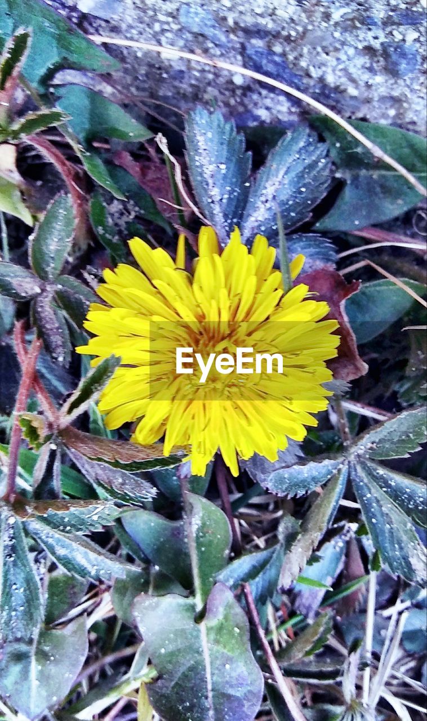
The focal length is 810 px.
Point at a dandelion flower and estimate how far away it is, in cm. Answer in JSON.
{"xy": [210, 326], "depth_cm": 11.2}
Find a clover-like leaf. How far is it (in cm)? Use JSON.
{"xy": [217, 168], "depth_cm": 12.7}
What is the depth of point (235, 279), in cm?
10.9
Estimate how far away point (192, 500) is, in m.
0.13
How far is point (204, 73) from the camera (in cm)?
13.2
